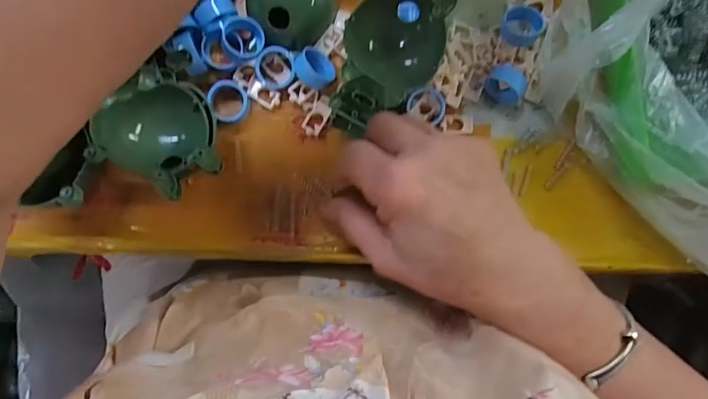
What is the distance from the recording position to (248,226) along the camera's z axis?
0.298 metres

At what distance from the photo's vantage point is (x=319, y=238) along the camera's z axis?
0.981 ft

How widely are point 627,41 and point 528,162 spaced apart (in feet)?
0.295

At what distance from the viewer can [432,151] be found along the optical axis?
219 millimetres

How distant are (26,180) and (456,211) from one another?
0.594 feet

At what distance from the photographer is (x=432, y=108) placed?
301 mm

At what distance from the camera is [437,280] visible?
22.9 cm

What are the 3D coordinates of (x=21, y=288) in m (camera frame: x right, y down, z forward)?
(-0.328, 0.088, 0.446)

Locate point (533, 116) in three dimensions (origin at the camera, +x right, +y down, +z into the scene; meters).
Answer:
(0.122, -0.057, 0.309)

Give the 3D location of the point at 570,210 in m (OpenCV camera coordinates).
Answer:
(0.151, 0.008, 0.316)

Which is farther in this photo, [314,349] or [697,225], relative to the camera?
[697,225]

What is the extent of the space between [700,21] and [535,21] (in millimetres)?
97

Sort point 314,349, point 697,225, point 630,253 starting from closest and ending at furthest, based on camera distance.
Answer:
point 314,349
point 697,225
point 630,253

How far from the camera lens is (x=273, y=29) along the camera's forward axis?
11.29 inches

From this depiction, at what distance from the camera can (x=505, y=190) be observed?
0.245 m

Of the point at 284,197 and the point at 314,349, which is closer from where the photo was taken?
the point at 314,349

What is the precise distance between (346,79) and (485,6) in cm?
11.9

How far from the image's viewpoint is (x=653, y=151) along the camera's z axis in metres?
0.266

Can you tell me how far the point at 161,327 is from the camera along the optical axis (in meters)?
0.293

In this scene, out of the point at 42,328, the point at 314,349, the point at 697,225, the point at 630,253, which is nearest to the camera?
the point at 314,349

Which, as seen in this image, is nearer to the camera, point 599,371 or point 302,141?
point 599,371

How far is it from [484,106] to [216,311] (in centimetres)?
22.5

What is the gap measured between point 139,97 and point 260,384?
180mm
